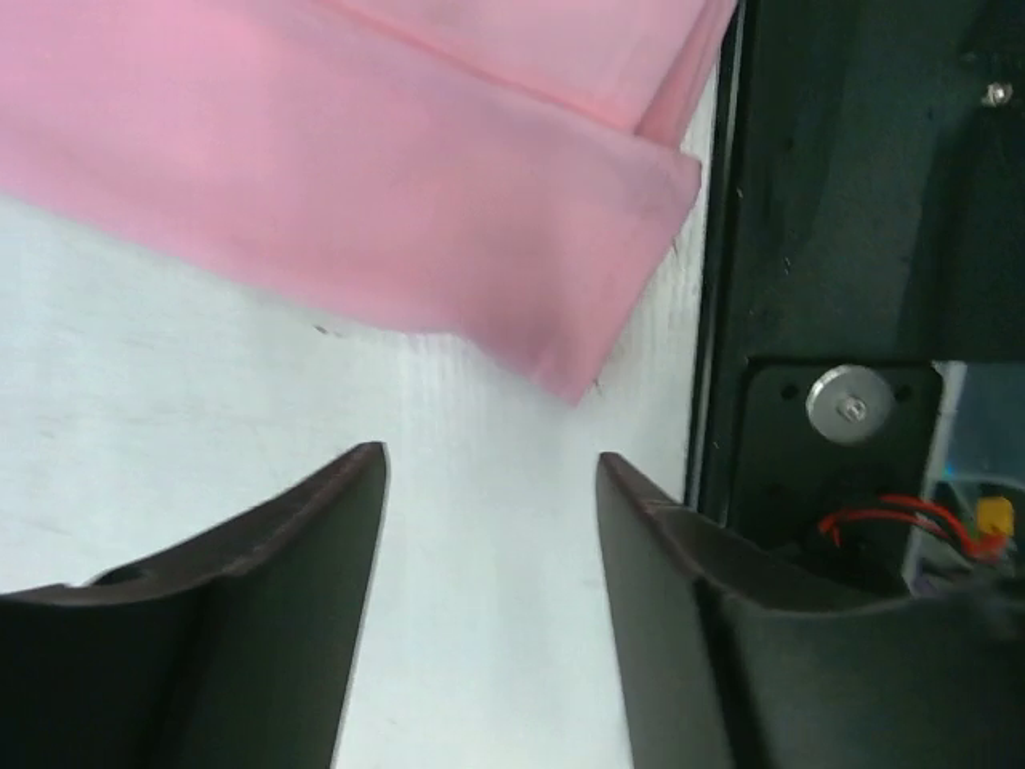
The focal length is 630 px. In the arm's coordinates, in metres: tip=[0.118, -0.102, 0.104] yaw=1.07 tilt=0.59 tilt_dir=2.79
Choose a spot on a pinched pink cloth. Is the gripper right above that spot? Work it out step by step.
Pinched pink cloth: at (460, 167)
Going straight down, the gripper lands at: (525, 362)
Offset right in the picture ≈ -0.023 m
Offset up in the picture ≈ 0.069 m
Picture right, in the arm's axes = (cos(yaw), sin(yaw)) = (cos(1.07), sin(1.07)) = (0.480, 0.877)
Picture up, in the arm's axes = (-sin(yaw), cos(yaw)) = (-0.877, 0.480)
Move = offset right * picture right + offset up * picture up = -0.023 * (0.480, 0.877) + 0.069 * (-0.877, 0.480) = (-0.072, 0.013) m
Goal = tip + move = (0.118, -0.102) + (-0.072, 0.013) = (0.046, -0.089) m
Distance to move = sqrt((-0.072)^2 + 0.013^2) = 0.073 m
Lined up (within 0.02 m)? 0.073 >= 0.02, so no
